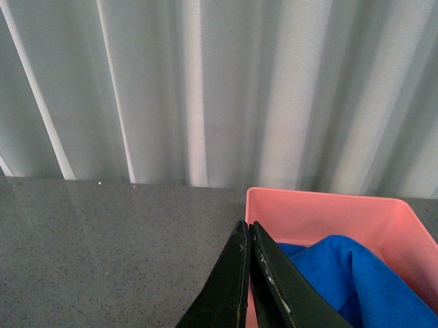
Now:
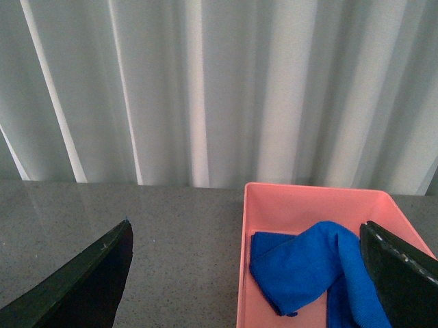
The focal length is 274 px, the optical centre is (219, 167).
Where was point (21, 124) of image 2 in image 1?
[0, 115]
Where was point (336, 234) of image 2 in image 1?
[350, 252]
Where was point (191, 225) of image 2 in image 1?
[187, 231]
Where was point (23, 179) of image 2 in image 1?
[6, 175]
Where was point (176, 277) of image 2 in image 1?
[169, 293]
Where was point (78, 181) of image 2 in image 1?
[65, 178]
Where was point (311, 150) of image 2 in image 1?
[318, 149]
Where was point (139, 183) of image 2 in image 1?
[131, 181]
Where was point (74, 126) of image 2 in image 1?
[58, 119]
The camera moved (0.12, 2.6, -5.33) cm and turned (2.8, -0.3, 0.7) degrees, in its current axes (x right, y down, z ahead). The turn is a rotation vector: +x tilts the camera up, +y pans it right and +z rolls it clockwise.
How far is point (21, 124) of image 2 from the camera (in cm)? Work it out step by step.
Match in image 1: (0, 115)
Lens distortion: small
Corrected for the turn = (0, 115) rotated by (-2.8, 0.3, -0.7) degrees = (3, 132)
Disparity in x = 3 - 21 = -18 px
Pixels from centre = 3 - 219 = -216 px
Depth = (focal length * move right - pixels from centre * move ahead) / disparity = (274 * 0.12 - (-216) * (-5.33)) / (-18) = (32.88 - 1151.28) / (-18) = -1118.4 / (-18) = 62.1 cm
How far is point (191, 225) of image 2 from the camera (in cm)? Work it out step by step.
Match in image 1: (187, 231)
Lens distortion: small
Corrected for the turn = (187, 231) rotated by (-2.8, 0.3, -0.7) degrees = (189, 246)
Disparity in y = 246 - 225 = 21 px
Pixels from centre = 246 - 167 = 79 px
Depth = (focal length * move down - pixels from centre * move ahead) / disparity = (274 * 2.6 - 79 * (-5.33)) / 21 = (712.4 - (-421.07)) / 21 = 1133.47 / 21 = 54.0 cm
